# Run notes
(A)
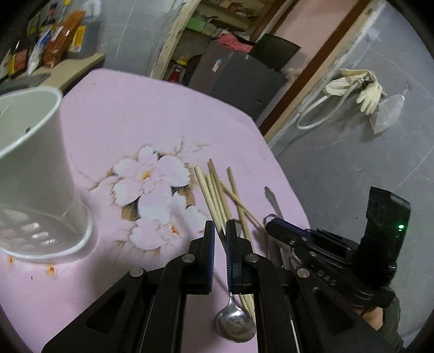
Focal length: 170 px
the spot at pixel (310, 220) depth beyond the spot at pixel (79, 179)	0.647 m.
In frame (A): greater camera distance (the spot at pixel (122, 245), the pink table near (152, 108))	The pink table near (152, 108).
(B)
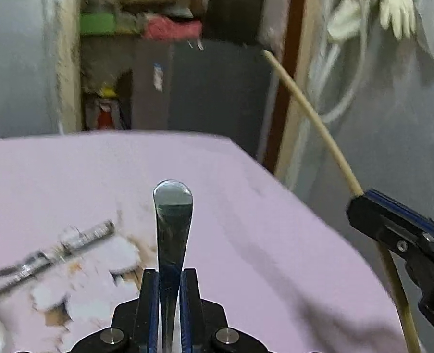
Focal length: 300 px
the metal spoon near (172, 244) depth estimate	0.110 m.
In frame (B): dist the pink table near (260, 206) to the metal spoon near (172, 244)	0.252 m.
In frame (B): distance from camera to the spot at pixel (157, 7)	1.693 m.
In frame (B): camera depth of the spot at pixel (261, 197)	0.370 m.
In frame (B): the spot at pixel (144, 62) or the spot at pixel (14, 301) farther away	The spot at pixel (144, 62).
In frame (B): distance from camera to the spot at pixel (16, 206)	0.270 m.
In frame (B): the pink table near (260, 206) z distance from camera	0.352 m.
